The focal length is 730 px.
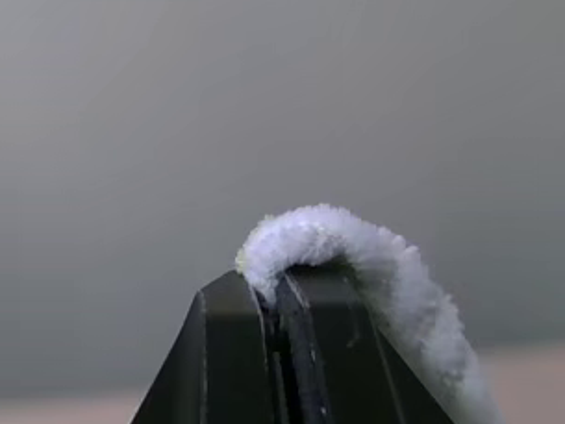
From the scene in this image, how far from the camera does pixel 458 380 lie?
0.333ft

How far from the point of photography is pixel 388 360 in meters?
0.07

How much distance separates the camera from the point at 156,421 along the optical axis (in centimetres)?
6.7

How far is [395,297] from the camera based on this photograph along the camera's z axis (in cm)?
9.9

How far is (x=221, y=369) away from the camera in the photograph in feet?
0.23

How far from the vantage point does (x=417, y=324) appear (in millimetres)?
100

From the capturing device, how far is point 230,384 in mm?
68

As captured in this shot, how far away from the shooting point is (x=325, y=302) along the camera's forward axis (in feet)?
0.26

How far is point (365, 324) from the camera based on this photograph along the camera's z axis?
77mm
